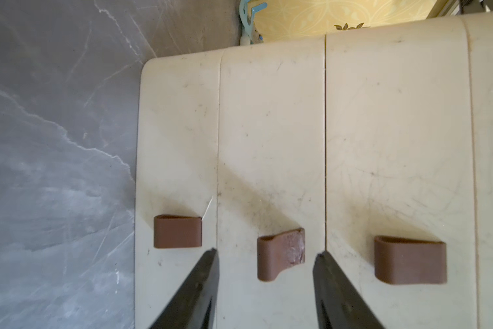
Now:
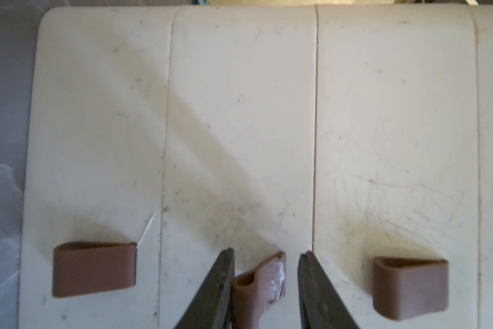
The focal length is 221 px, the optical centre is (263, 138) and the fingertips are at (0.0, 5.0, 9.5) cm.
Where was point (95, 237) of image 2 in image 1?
[176, 212]
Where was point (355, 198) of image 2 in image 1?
[359, 188]
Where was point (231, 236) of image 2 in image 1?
[264, 214]
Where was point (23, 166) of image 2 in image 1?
[134, 165]
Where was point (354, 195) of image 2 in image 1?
[358, 185]
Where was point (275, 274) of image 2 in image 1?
[295, 243]
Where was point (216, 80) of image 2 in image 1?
[249, 101]
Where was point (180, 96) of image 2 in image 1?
[227, 114]
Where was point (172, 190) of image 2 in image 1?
[223, 181]
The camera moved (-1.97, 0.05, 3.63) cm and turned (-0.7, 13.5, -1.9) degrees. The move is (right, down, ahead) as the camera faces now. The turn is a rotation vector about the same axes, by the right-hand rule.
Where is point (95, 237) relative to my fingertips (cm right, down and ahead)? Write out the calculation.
In image 1: (176, 212)
Lens distortion: small
Corrected for the turn = (176, 212) rotated by (0.7, -13.5, 1.9) degrees = (106, 215)
Shift in y = 215 - 237 = -22 px
Pixels from centre = 215 - 138 = 77 px
Depth = (focal length × move down - pixels from centre × move ahead) / shift = (221 × 0.05 - 77 × 3.63) / (-22) = (11.05 - 279.51) / (-22) = -268.46 / (-22) = 12.2 cm
Right of the camera ≈ -9.3 cm
Down from the camera ≈ 5.1 cm
From the fingertips = (right, down, depth) - fingertips = (-9.3, 5.1, 12.2) - (0.0, 5.0, 9.5) = (-9.3, 0.1, 2.7) cm
Is that point where the fingertips would close? no
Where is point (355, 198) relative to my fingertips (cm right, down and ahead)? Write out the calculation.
In image 1: (359, 188)
Lens distortion: small
Corrected for the turn = (359, 188) rotated by (0.7, -13.5, 1.9) degrees = (300, 184)
Shift in x = 300 - 355 = -55 px
Pixels from centre = 300 - 263 = 37 px
Depth = (focal length × move right - pixels from centre × move ahead) / shift = (221 × (-1.97) - 37 × 3.63) / (-55) = (-435.37 - 134.31) / (-55) = -569.68 / (-55) = 10.4 cm
Right of the camera ≈ 4.3 cm
Down from the camera ≈ 2.6 cm
From the fingertips = (right, down, depth) - fingertips = (4.3, 2.6, 10.4) - (0.0, 5.0, 9.5) = (4.3, -2.4, 0.9) cm
Is that point where the fingertips would close? no
